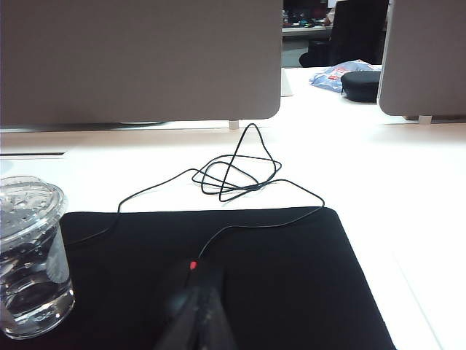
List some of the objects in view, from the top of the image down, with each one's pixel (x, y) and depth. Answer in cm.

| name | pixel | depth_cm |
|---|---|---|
| plastic bag | [330, 79] | 105.1 |
| black case | [362, 86] | 86.5 |
| black mouse pad | [302, 284] | 31.3 |
| black computer mouse | [172, 291] | 28.0 |
| clear plastic cup | [36, 292] | 26.1 |

